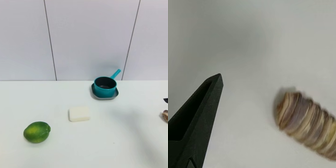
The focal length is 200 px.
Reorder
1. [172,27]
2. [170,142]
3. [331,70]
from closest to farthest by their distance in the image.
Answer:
1. [170,142]
2. [172,27]
3. [331,70]

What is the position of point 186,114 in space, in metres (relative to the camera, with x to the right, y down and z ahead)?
(-0.029, 0.014, 0.093)

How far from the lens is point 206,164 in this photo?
0.29 m

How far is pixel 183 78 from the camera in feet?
0.95

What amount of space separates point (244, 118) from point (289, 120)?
70 millimetres

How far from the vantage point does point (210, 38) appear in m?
0.30

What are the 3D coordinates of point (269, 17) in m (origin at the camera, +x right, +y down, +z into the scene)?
(0.030, -0.112, 0.337)

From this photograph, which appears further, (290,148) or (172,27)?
(290,148)

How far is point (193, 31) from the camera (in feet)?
0.98

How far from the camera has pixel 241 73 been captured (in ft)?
1.04

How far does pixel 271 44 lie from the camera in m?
0.34

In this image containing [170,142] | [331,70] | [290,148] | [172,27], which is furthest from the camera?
[331,70]

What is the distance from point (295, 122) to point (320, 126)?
45 millimetres

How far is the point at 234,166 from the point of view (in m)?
0.30

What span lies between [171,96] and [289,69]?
0.19 metres

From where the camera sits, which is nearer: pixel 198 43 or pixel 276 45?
pixel 198 43

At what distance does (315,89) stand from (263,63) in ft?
0.36

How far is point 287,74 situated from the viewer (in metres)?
0.34

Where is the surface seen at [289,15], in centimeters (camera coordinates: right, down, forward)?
(6.8, -12.2, 34.9)

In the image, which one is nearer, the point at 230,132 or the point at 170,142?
the point at 170,142

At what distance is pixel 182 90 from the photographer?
288 mm

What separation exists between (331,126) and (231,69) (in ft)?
0.61

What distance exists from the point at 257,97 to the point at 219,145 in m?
0.09
